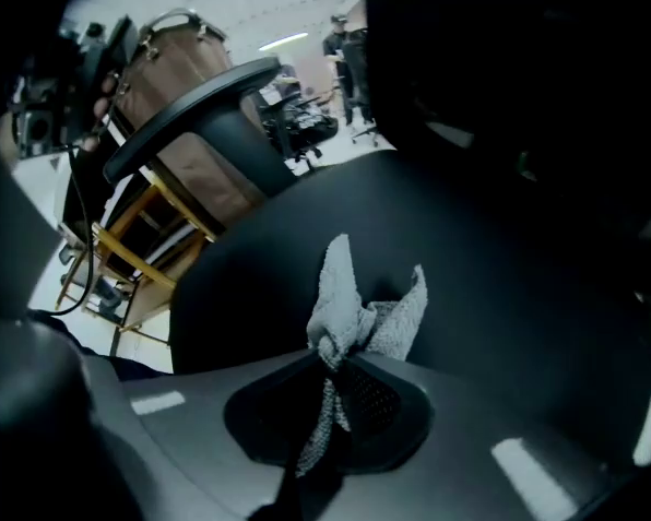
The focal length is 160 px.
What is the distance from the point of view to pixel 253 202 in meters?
0.569

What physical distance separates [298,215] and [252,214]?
7.1 centimetres

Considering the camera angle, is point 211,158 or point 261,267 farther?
point 211,158

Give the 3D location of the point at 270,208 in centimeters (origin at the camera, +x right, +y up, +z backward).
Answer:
(-7.6, 7.2, -21.8)

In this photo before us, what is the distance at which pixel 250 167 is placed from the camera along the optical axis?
0.685 feet

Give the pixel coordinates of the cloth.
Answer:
(367, 309)

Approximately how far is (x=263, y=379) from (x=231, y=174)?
60.7cm

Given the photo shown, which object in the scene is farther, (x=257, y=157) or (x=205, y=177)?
(x=205, y=177)

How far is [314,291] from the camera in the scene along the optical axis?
0.512ft

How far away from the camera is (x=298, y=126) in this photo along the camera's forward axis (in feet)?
2.669

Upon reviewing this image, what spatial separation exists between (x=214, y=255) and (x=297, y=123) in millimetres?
996

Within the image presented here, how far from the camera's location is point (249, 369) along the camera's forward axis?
66mm

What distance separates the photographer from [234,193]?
52.2 cm

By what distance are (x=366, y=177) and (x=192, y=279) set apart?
278 mm

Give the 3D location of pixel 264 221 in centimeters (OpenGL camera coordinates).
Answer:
(-8.0, 5.2, -20.9)

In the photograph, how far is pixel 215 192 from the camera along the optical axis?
48.3 centimetres

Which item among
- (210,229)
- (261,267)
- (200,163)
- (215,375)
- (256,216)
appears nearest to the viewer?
(215,375)

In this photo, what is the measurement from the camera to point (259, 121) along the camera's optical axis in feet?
1.768
